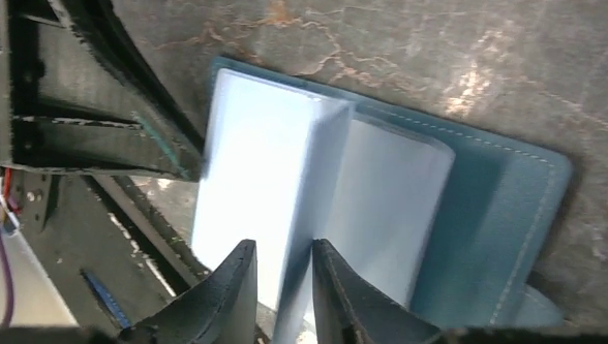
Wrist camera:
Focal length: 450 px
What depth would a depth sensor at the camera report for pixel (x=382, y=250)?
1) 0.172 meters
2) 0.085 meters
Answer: 1) 0.172 meters
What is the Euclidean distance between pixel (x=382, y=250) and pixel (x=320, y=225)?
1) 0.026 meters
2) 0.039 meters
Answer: 1) 0.026 meters
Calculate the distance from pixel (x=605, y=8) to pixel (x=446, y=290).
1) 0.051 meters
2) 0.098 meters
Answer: 2) 0.098 meters
